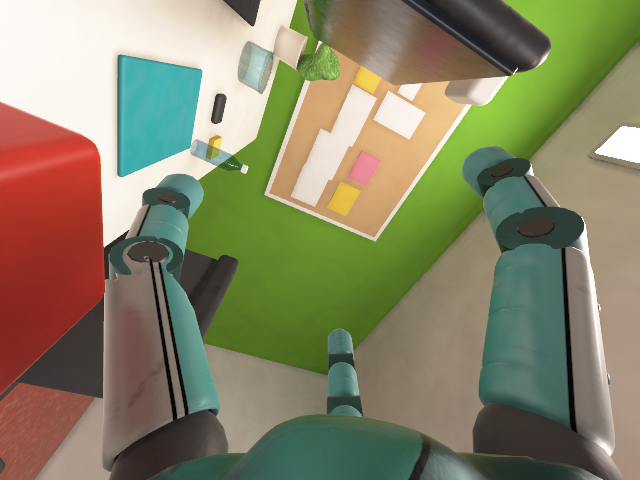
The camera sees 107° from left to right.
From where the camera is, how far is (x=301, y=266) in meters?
2.806

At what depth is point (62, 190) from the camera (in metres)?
0.034

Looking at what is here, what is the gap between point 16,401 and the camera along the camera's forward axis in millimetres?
1537

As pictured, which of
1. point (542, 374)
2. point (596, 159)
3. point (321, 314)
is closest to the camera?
point (542, 374)

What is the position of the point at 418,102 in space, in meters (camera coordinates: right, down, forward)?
(0.783, -1.093, 1.871)

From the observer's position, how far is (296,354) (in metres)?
3.766

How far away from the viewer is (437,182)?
224.7 centimetres

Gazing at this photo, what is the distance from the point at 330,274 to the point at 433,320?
3.972 feet

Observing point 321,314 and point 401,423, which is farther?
point 321,314

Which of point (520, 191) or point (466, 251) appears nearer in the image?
point (520, 191)

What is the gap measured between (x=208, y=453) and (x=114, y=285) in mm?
47

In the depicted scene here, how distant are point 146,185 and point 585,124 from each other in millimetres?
2853

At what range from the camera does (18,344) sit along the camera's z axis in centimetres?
3.7

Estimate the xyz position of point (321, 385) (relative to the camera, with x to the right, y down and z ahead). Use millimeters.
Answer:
(25, 2417, 3909)

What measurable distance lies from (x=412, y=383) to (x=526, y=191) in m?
2.908

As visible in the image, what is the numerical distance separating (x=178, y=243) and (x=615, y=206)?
7.739 feet

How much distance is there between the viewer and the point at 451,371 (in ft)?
6.793

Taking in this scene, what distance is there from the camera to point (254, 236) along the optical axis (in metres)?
2.587

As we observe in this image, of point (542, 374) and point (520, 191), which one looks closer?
point (542, 374)

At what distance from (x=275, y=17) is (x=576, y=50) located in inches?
86.44

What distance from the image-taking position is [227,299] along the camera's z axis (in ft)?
10.212

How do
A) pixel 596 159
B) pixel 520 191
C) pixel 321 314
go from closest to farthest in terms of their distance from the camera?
pixel 520 191
pixel 596 159
pixel 321 314

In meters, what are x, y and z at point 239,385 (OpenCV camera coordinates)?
(-1.159, 2.095, 3.388)
